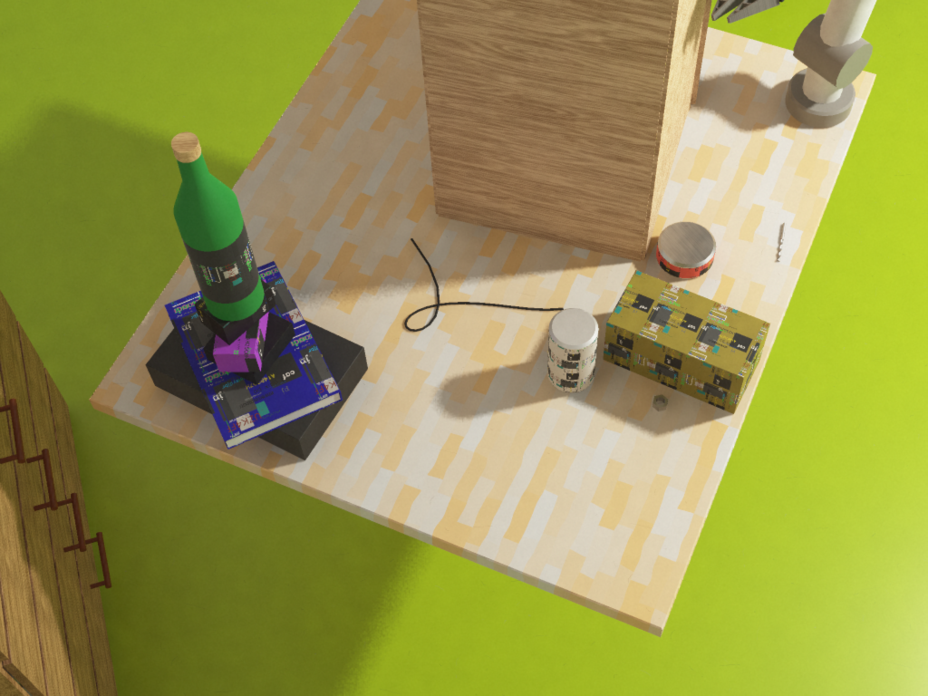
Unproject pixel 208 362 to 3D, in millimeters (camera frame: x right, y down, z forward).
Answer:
(-347, 20, 1811)

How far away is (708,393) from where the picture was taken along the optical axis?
182.3 centimetres

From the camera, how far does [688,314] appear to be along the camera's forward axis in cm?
180.7

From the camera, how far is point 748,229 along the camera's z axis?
199.9 centimetres

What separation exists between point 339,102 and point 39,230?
99.7 cm

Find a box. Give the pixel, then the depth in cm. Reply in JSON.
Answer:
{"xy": [684, 341], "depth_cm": 178.4}

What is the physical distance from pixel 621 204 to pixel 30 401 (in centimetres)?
107.1

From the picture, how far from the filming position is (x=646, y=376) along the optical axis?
1.87 metres

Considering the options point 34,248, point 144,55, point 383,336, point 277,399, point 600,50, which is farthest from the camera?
point 144,55

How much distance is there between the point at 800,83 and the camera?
210.4 cm

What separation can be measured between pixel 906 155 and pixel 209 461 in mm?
1608

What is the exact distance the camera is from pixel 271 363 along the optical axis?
70.87 inches

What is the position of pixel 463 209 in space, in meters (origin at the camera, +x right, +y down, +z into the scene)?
(-0.001, -0.208, 2.001)

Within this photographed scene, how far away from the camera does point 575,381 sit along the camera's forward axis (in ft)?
6.00

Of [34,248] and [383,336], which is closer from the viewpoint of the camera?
[383,336]

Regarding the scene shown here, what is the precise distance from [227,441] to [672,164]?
82.0cm

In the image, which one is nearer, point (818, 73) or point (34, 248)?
point (818, 73)

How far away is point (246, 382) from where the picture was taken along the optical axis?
1.79m
